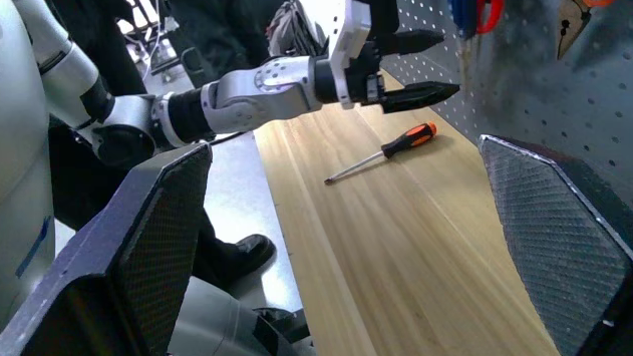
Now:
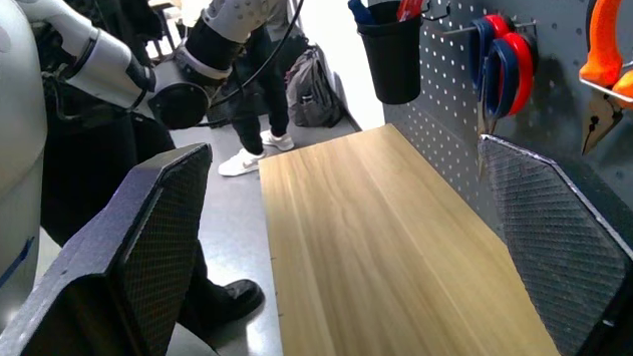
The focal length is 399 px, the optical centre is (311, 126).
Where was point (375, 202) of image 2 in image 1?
[368, 140]
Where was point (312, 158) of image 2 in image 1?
hidden
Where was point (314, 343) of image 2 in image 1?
[325, 274]
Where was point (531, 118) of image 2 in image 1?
[507, 34]
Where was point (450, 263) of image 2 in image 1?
[445, 185]
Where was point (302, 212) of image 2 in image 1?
[299, 159]
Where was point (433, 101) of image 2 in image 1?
hidden
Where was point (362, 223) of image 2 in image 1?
[358, 161]
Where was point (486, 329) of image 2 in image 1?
[482, 239]
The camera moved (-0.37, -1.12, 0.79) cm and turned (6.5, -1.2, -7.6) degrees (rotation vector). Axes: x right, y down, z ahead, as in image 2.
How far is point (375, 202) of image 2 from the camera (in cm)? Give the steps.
Same point in image 1: (368, 140)
Lens distortion: small
Without the rotation = (368, 140) rotated by (-6.5, 1.2, 7.6) degrees = (372, 194)
Shift in y = 194 - 202 = -8 px, too small to triangulate
Depth by eye: about 60.5 cm
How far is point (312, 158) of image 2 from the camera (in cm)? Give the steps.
Same point in image 1: hidden, so can't triangulate
Depth by eye: about 76.2 cm
